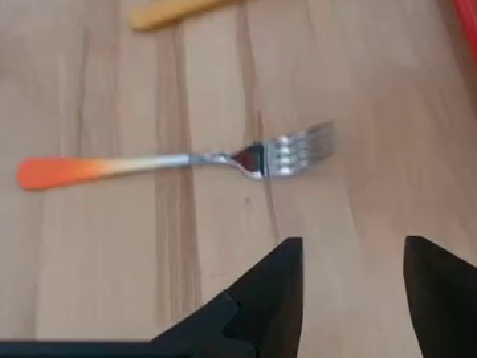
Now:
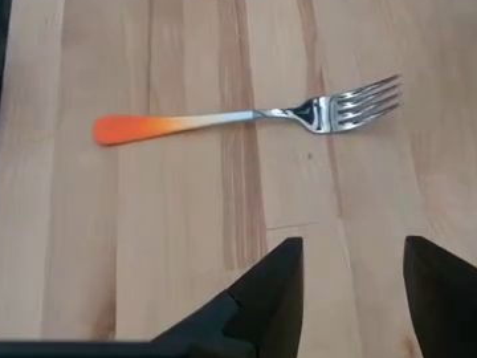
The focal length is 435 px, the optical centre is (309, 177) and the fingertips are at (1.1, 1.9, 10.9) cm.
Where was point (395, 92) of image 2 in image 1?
[332, 137]
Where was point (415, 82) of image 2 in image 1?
[351, 127]
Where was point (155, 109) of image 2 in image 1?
[87, 151]
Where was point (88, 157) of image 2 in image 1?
[9, 202]
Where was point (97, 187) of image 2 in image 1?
[18, 235]
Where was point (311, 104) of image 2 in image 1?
[249, 150]
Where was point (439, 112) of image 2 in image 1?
[375, 157]
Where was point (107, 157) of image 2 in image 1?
[32, 202]
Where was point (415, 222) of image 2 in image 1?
[353, 267]
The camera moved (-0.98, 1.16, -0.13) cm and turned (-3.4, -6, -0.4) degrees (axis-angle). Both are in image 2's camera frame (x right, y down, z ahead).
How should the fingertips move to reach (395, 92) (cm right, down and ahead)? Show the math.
In image 1: (332, 137)
Lens distortion: small
Corrected for the turn = (332, 137) rotated by (3.4, 6, 0.4) degrees = (379, 110)
Disparity in y = 110 - 92 = 18 px
Pixels from centre = 110 - 177 = -67 px
Depth = (focal length · move down - pixels from centre · move ahead) / disparity = (435 · 1.16 - (-67) · (-0.13)) / 18 = (504.6 - 8.71) / 18 = 495.89 / 18 = 27.5 cm
Right of the camera = (x - centre x) · depth / focal length = (395 - 309) · 27.5 / 435 = 5.4 cm
Down from the camera = (y - centre y) · depth / focal length = (92 - 177) · 27.5 / 435 = -5.4 cm
From the fingertips = (right, down, depth) - fingertips = (5.4, -5.4, 27.5) - (1.1, 1.9, 10.9) = (4.3, -7.3, 16.6) cm
Would the fingertips close on that exact spot? no
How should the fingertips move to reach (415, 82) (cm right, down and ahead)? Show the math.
In image 1: (351, 127)
Lens distortion: small
Corrected for the turn = (351, 127) rotated by (3.4, 6, 0.4) degrees = (399, 100)
Disparity in y = 100 - 82 = 18 px
Pixels from centre = 100 - 177 = -77 px
Depth = (focal length · move down - pixels from centre · move ahead) / disparity = (435 · 1.16 - (-77) · (-0.13)) / 18 = (504.6 - 10.01) / 18 = 494.59 / 18 = 27.5 cm
Right of the camera = (x - centre x) · depth / focal length = (415 - 309) · 27.5 / 435 = 6.7 cm
Down from the camera = (y - centre y) · depth / focal length = (82 - 177) · 27.5 / 435 = -6.0 cm
From the fingertips = (right, down, depth) - fingertips = (6.7, -6.0, 27.5) - (1.1, 1.9, 10.9) = (5.6, -7.9, 16.6) cm
Would the fingertips close on that exact spot? no
